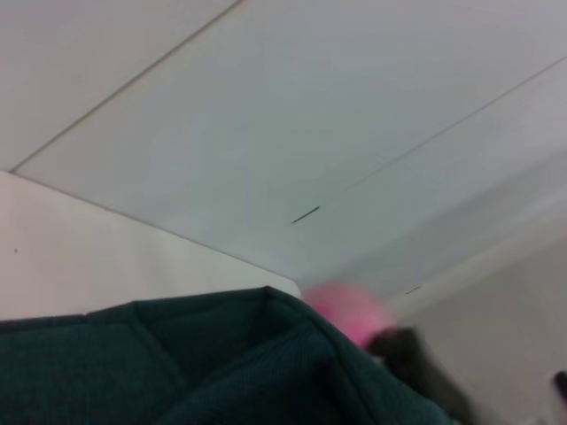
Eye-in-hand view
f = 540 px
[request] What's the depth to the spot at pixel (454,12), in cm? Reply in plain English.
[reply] In this image, the depth of the spot at pixel (454,12) is roughly 48.1 centimetres.
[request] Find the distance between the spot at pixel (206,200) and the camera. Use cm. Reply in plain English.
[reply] Measured from the camera, the spot at pixel (206,200) is 61.1 centimetres away.
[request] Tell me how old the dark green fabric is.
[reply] I can't tell the age of the dark green fabric from a photo.
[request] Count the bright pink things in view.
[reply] There is one bright pink thing in view, and it is blurry.
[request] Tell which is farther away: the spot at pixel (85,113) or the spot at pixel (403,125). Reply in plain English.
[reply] Between the spot at pixel (85,113) and the spot at pixel (403,125), the object deeper in the scene is the spot at pixel (403,125).
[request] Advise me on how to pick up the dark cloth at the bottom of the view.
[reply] Pinch a raised fold of the cloth and lift it slowly, checking first that nobody is wearing it and nothing is wrapped inside.
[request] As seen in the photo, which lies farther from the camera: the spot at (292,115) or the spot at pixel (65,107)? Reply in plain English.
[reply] Of the spot at (292,115) and the spot at pixel (65,107), the one sitting further away is the spot at (292,115).
